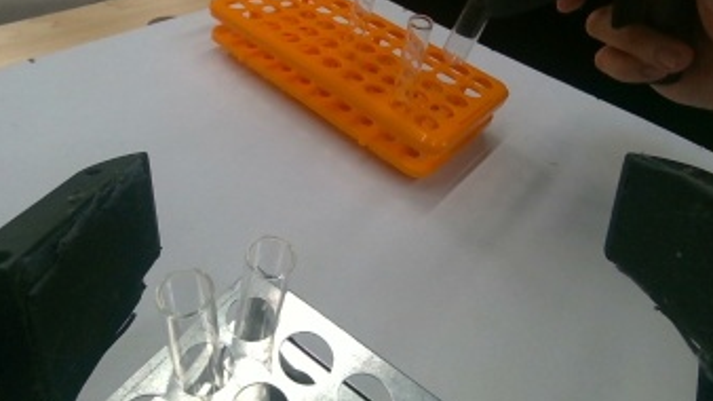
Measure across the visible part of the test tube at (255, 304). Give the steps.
Actual span: about 1.3 cm
Opposite edges: (240, 301), (279, 310)
Span in the image = sqrt((279 - 240)^2 + (310 - 301)^2) = 40 px
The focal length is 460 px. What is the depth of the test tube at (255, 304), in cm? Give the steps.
Distance = focal length * actual span / span in the image = 460 * 1.3 / 40 = 14.9 cm
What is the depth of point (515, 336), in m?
0.258
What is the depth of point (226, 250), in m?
0.269
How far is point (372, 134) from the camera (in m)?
0.341
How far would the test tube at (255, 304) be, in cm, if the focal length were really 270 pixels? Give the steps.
Distance = focal length * actual span / span in the image = 270 * 1.3 / 40 = 8.8 cm
